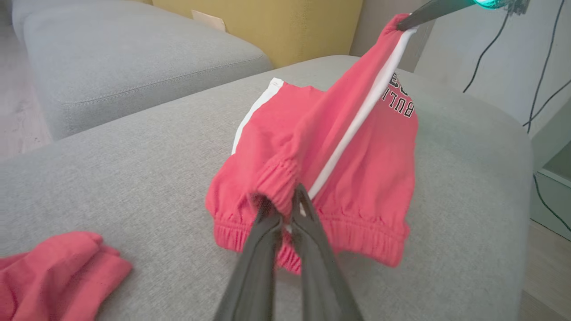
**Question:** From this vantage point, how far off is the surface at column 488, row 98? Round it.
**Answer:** 0.76 m.

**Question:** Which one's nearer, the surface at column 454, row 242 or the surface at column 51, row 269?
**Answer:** The surface at column 51, row 269.

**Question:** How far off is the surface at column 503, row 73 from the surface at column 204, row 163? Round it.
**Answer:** 1.01 m.

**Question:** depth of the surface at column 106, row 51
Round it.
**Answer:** 0.50 m.

